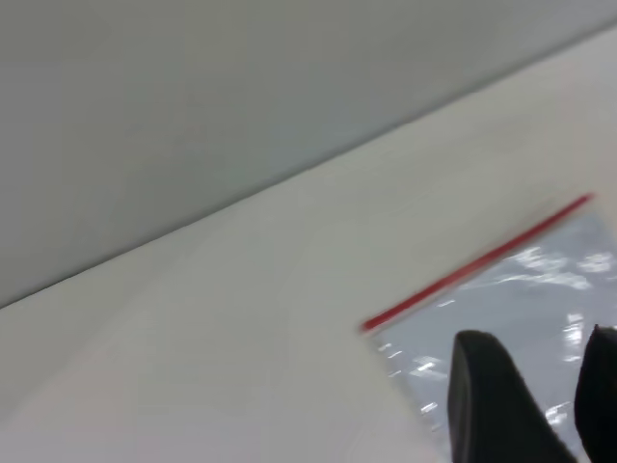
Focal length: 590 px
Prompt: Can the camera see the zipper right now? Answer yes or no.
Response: Yes.

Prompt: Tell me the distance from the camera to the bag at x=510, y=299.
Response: Around 65.8 cm.

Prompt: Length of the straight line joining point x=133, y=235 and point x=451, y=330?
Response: Around 38.2 cm.

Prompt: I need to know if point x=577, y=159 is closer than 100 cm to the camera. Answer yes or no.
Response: Yes.

